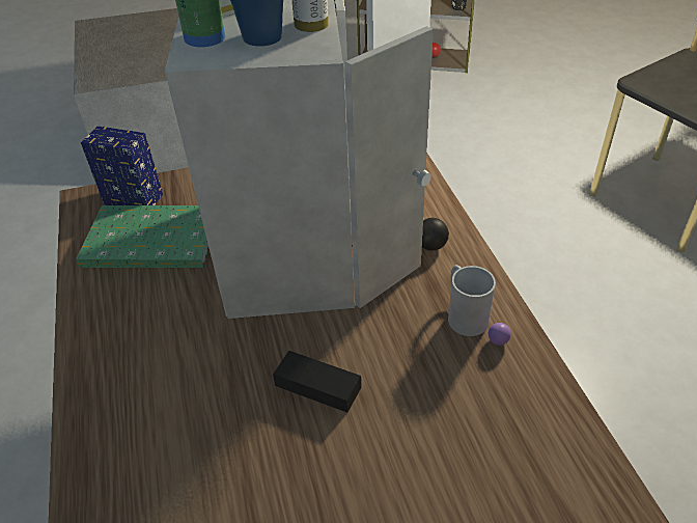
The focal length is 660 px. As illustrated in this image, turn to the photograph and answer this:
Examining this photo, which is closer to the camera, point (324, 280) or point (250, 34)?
point (250, 34)

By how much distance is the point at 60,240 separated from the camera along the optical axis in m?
1.401

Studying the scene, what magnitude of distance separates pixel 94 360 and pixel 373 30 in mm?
2029

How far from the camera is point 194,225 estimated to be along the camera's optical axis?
54.53 inches

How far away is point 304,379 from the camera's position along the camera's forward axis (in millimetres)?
1079

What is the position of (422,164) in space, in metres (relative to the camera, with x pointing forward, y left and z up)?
(1.126, -0.127, 0.166)

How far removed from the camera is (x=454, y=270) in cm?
118.5

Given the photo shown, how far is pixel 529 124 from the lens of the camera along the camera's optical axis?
2.759 m

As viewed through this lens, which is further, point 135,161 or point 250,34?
point 135,161

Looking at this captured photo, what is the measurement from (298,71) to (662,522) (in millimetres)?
811

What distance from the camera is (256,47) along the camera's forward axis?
36.79 inches

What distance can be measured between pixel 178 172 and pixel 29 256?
989 mm

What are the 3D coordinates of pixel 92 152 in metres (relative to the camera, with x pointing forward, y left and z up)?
(1.379, 0.517, 0.222)

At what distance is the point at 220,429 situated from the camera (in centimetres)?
105.9

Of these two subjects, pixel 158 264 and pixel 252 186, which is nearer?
pixel 252 186

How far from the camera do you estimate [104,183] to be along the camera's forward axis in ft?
4.702

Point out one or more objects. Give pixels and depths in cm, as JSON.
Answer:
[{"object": "book", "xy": [145, 238], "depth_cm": 136.2}, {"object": "box", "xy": [317, 381], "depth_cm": 107.5}, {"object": "ball", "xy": [499, 333], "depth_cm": 112.8}]

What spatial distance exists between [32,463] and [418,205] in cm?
121.6
